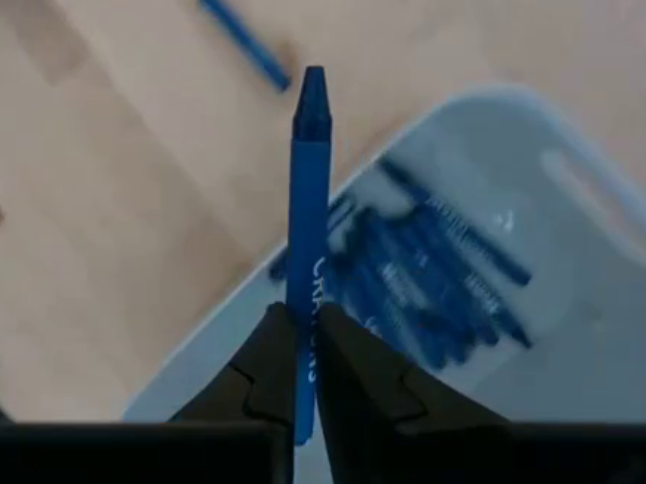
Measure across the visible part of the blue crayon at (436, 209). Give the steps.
True span ≈ 9.0 cm
Edges: (379, 162), (525, 283)
Apparent span = √((525 − 379)² + (283 − 162)²) = 190 px
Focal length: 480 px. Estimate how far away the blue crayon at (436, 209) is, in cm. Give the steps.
Distance = focal length × true span / apparent span = 480 × 9.0 / 190 = 22.7 cm
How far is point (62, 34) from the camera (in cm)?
22.8
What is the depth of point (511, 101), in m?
0.206
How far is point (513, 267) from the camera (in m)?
0.222
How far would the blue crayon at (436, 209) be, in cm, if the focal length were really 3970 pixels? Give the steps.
Distance = focal length × true span / apparent span = 3970 × 9.0 / 190 = 188.1 cm
